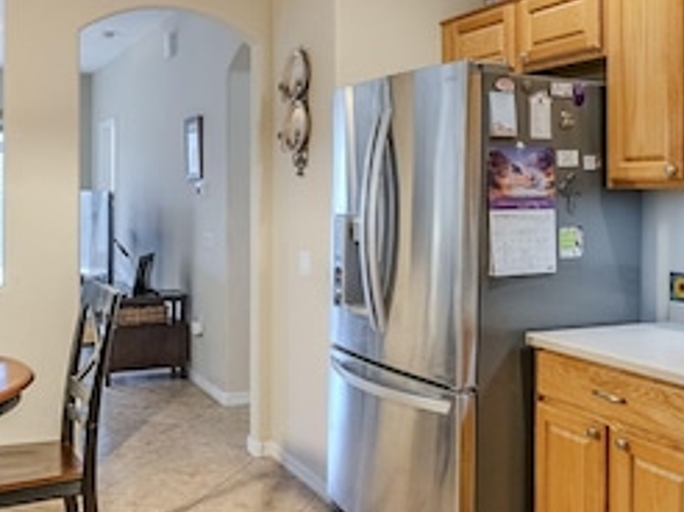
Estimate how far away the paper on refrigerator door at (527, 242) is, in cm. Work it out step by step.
Endpoints: (488, 244), (558, 244)
Physical size ≈ 22.8 cm
Size in pixels = 558 - 488 = 70 px
Focal length ≈ 820 px
Depth = focal length × physical size / size in pixels = 820 × 22.8 / 70 = 267.1 cm
